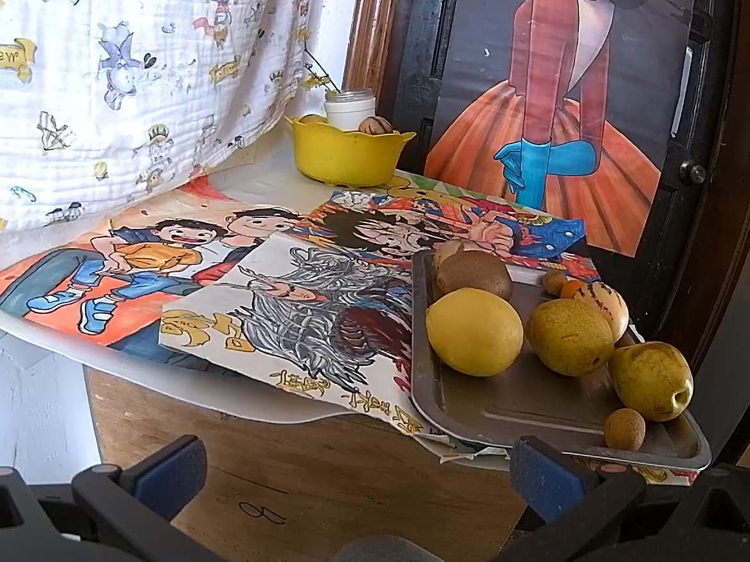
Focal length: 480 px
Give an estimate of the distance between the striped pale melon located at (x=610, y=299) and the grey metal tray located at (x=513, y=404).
About 14.9 centimeters.

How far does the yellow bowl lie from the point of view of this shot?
The yellow bowl sits about 70.5 centimeters away.

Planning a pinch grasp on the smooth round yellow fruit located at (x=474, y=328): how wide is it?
Around 5.9 centimeters, I'd say.

